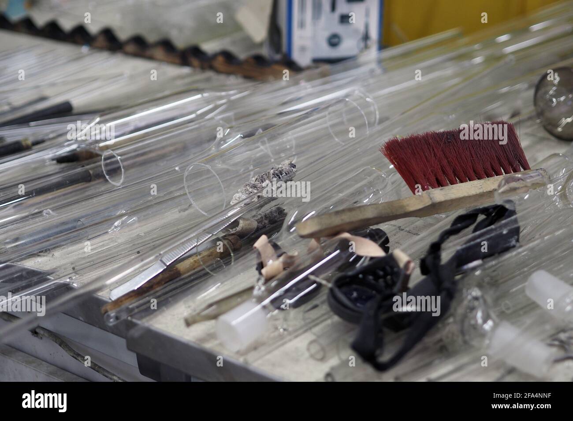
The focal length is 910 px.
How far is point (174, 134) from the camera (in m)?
1.148
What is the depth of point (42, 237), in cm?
98.7
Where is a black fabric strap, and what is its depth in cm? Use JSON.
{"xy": [432, 286], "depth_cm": 78.9}
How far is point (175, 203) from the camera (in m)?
1.021
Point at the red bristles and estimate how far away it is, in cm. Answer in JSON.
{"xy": [456, 154], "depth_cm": 97.2}
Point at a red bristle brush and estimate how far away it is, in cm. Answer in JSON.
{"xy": [437, 176], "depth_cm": 95.4}
